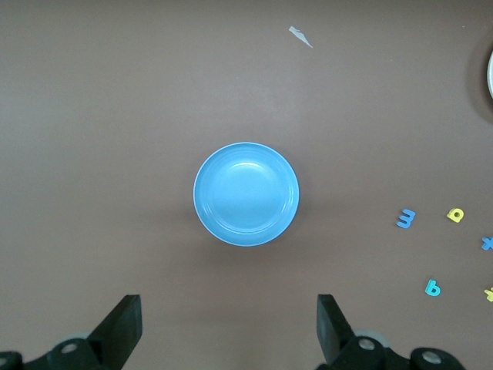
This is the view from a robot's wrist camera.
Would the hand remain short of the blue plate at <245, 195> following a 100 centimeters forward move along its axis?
No.

